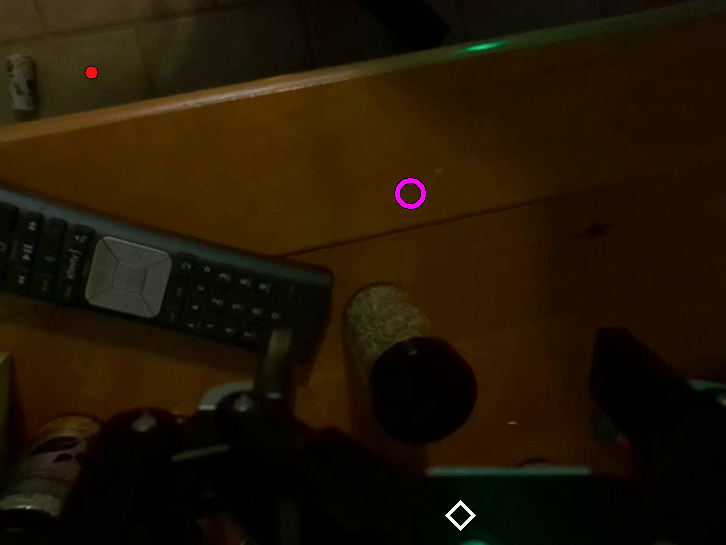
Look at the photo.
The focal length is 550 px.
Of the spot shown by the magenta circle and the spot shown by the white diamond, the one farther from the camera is the spot shown by the magenta circle.
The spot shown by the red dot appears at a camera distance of 1052 millimeters.
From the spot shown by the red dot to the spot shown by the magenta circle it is 992 millimeters.
